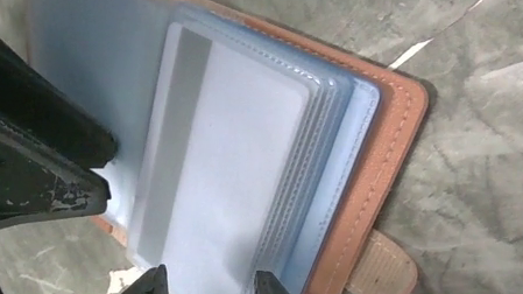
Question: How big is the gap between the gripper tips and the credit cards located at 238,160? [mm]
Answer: About 36 millimeters

